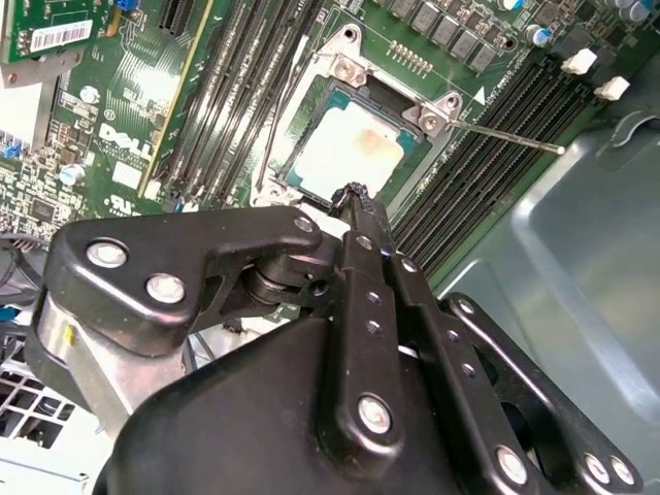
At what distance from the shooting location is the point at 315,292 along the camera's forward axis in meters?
0.118

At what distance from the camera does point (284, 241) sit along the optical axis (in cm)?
10.6

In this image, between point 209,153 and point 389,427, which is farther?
point 209,153

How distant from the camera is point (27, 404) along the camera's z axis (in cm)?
23.7

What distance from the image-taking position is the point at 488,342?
11.3 cm

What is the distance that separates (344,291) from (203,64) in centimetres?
13.0

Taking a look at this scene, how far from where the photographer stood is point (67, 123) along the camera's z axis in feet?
0.657

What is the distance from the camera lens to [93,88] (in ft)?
0.625

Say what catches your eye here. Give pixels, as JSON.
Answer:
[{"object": "thin wire lever", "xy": [503, 135]}]

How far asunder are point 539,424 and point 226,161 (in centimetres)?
17.3

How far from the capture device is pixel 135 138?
0.205m

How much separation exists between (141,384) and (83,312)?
1.6cm

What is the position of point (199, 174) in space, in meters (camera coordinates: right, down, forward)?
(-0.066, -0.036, 0.210)

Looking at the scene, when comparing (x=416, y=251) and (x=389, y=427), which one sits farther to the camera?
(x=416, y=251)

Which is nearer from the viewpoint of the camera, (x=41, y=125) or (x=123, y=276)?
(x=123, y=276)

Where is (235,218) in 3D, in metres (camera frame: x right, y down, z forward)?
(-0.023, -0.007, 0.103)

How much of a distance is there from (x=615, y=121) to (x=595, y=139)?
0.040 ft

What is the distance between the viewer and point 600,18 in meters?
0.172
